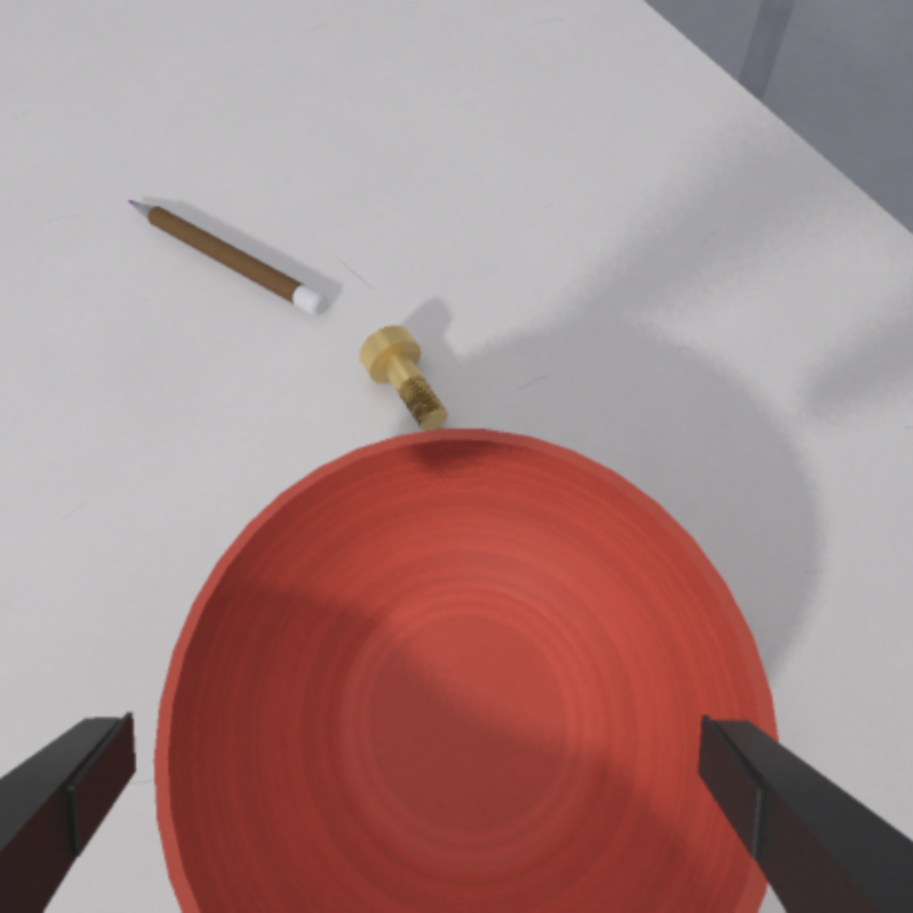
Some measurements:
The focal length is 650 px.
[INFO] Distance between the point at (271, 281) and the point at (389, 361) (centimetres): 6.5 cm
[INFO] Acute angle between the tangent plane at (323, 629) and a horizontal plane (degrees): 46 deg
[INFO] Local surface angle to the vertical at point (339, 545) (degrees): 32 deg
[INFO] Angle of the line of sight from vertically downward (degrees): 26 deg
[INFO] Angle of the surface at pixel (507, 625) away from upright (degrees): 86 deg
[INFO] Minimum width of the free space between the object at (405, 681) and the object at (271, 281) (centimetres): 8.9 cm
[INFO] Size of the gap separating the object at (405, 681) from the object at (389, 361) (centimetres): 3.0 cm
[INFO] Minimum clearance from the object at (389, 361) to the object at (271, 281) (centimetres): 3.1 cm
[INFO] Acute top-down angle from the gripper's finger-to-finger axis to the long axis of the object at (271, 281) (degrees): 37 deg
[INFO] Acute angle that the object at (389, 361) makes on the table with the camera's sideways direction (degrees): 59 deg
